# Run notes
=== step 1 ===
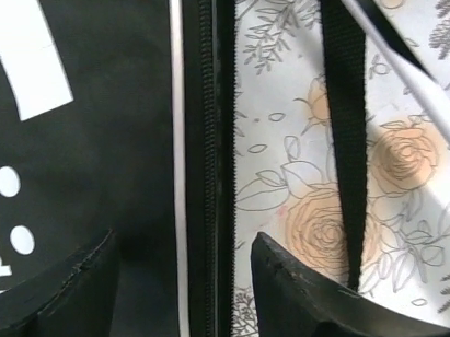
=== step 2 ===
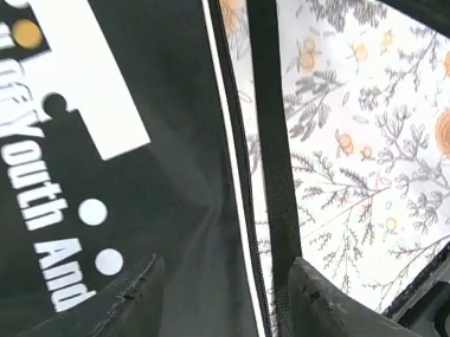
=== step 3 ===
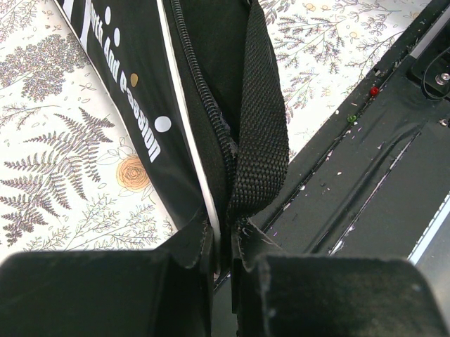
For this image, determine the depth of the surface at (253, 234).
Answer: The camera is 9.5 centimeters from the surface at (253, 234).
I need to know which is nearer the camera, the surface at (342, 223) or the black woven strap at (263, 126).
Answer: It's the black woven strap at (263, 126).
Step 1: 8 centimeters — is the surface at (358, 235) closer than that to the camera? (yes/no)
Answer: No.
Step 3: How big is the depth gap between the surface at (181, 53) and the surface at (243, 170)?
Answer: That's about 3.4 centimeters.
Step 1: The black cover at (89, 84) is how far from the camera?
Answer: Close to 14.4 centimeters.
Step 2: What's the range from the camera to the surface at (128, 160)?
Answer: It's roughly 22.2 centimeters from the lens.
